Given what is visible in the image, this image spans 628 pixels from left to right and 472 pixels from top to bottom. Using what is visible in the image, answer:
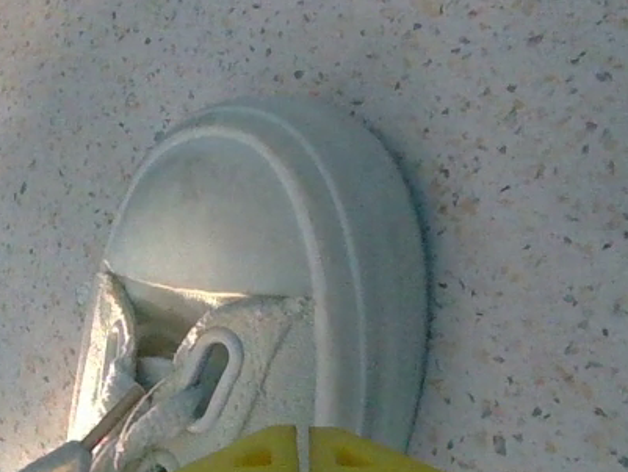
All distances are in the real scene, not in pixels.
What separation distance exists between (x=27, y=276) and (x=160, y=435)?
15.9 centimetres

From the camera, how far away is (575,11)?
151mm

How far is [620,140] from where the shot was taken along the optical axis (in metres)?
0.144

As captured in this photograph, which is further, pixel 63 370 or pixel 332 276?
pixel 63 370

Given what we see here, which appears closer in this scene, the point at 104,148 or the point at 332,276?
the point at 332,276

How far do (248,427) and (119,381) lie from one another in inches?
1.44

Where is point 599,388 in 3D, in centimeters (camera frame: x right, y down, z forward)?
(6.6, 3.5, 14.2)

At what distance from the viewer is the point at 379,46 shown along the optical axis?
0.179 metres

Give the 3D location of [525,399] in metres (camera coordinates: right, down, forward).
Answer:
(0.051, 0.040, 0.150)

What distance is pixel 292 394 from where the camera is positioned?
0.133 metres

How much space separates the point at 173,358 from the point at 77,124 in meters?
0.145

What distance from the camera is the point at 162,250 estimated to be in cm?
14.8

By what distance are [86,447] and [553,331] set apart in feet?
0.371

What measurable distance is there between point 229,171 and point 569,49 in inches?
3.48

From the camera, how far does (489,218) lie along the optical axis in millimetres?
158

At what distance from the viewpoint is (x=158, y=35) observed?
230mm

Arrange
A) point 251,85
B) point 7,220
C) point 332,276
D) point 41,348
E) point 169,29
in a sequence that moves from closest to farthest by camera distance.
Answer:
point 332,276 → point 251,85 → point 169,29 → point 41,348 → point 7,220

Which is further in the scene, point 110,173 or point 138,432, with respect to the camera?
point 110,173

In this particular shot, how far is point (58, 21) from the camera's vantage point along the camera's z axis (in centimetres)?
26.5

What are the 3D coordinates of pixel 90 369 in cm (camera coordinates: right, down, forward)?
(-6.3, 3.8, 17.1)

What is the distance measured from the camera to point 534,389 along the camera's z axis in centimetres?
15.0

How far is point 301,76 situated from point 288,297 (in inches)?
3.44

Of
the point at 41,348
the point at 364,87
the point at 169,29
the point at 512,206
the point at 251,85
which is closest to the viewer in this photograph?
the point at 512,206
